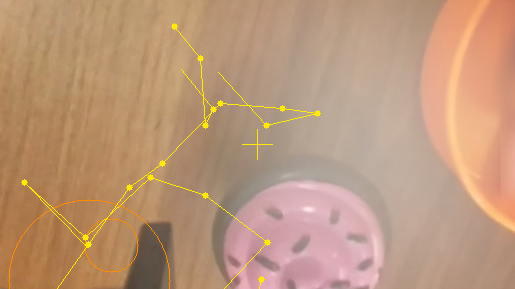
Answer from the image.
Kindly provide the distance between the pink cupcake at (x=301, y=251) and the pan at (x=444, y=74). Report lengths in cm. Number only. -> 5.7
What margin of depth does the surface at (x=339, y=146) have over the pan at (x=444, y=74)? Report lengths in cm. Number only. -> 3.8
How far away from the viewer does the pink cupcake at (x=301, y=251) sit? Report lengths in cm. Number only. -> 16.7
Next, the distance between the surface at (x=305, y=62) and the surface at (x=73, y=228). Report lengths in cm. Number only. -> 9.1
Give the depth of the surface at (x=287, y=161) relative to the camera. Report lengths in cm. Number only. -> 18.4
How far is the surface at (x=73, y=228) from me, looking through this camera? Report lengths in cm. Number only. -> 21.2
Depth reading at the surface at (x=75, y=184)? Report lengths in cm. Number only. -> 20.8
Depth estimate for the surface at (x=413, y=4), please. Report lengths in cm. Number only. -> 19.4
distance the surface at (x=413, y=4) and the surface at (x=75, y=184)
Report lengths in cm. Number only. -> 11.6
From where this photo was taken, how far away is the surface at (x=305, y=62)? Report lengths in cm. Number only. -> 19.8
